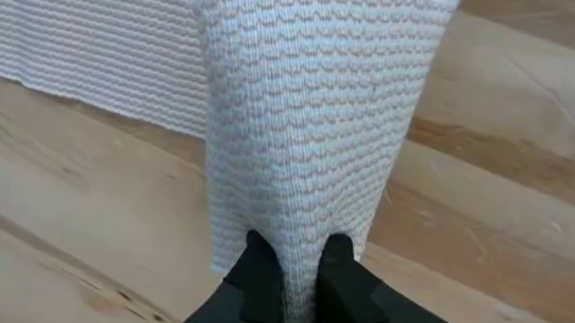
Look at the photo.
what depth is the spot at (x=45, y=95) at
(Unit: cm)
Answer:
17.6
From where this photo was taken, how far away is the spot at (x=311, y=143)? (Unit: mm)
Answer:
91
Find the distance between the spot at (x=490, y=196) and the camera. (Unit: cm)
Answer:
14.4
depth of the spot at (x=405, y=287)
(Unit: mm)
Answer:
160
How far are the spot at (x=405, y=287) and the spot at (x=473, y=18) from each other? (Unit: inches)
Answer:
3.9
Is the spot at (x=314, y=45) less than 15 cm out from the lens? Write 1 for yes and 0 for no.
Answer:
1
